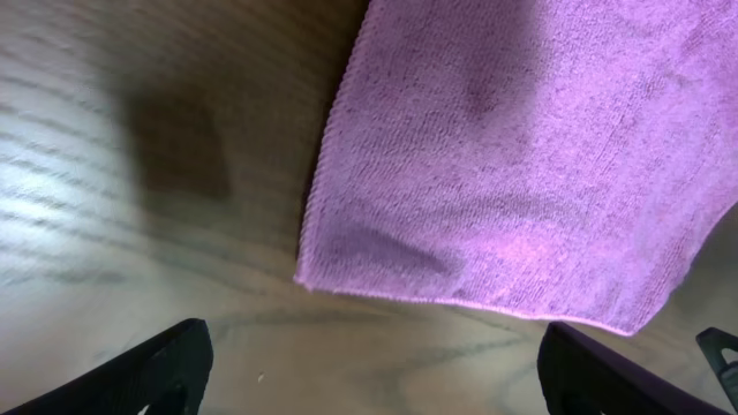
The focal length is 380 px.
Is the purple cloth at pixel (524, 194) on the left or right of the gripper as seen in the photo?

right

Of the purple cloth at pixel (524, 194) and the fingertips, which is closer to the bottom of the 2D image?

the fingertips

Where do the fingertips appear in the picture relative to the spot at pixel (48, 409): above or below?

above

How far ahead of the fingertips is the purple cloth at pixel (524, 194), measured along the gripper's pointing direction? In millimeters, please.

95 mm

